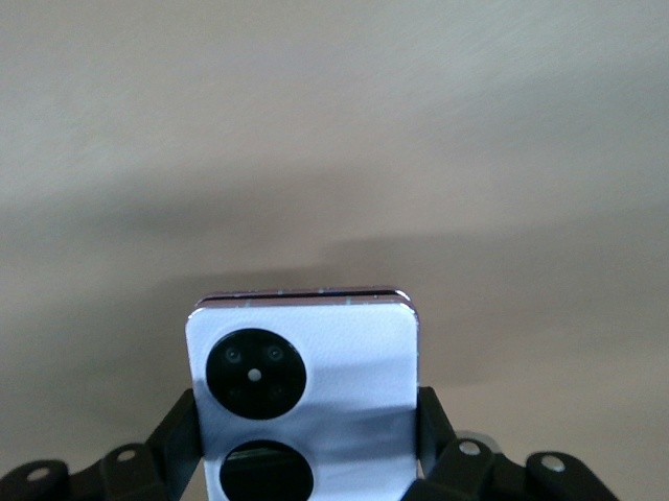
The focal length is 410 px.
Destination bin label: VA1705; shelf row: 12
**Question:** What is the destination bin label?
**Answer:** VA1705

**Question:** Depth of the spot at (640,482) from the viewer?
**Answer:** The depth is 24.5 cm.

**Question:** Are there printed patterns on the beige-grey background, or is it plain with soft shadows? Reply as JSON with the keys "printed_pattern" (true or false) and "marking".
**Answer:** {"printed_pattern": false, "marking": "soft shadows"}

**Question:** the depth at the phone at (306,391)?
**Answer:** The phone at (306,391) sits about 12.5 cm away.

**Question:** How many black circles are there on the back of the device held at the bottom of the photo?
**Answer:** Two

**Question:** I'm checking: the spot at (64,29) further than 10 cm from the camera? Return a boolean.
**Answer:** True

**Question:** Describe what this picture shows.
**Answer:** A pale phone-like device with round black panels on its back is held between two black gripper fingers, in front of a plain, softly shadowed greyish-beige surface.

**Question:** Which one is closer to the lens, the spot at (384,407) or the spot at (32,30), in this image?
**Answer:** I'd say the spot at (384,407).

